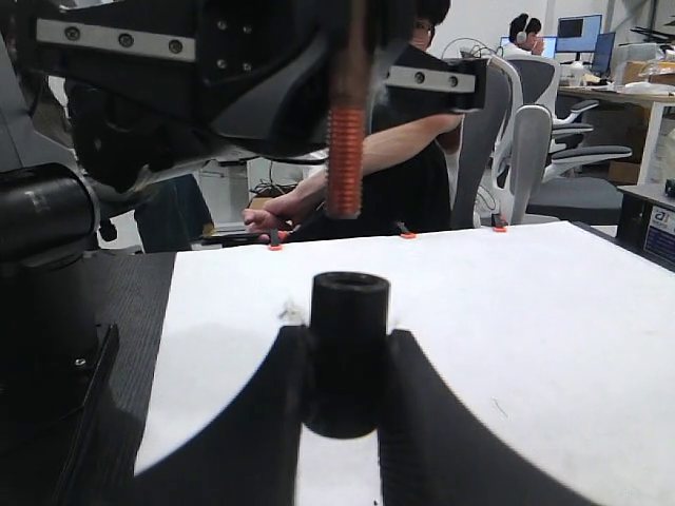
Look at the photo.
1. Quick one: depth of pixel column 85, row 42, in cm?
14.5 centimeters, roughly.
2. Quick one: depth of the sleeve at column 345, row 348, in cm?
10.6 centimeters, roughly.
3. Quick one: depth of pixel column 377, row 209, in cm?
90.6 centimeters, roughly.
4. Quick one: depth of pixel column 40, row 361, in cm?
40.8 centimeters, roughly.
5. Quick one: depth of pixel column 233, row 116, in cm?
14.7 centimeters, roughly.
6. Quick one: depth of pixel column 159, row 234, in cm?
184.7 centimeters, roughly.
